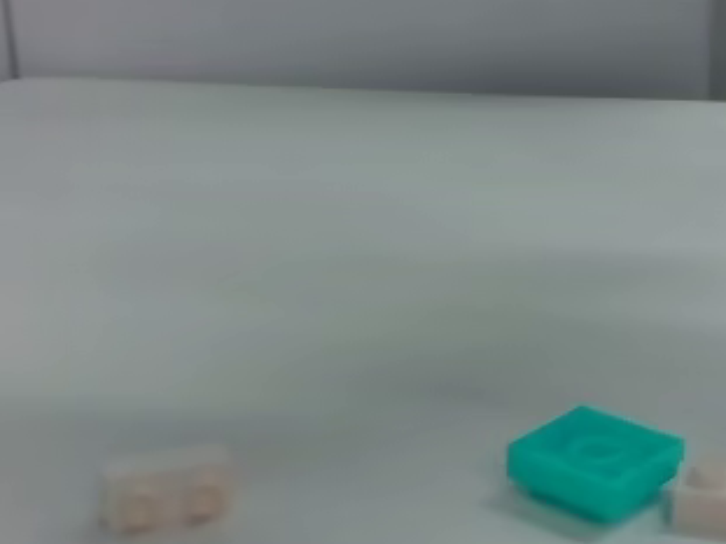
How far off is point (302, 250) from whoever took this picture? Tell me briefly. About 54 cm from the camera.
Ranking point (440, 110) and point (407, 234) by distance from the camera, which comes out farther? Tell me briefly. Point (440, 110).
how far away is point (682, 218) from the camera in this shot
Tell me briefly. About 56 cm from the camera.
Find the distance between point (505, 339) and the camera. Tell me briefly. Roughly 45 cm.
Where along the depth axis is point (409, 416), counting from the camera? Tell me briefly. Around 40 cm.
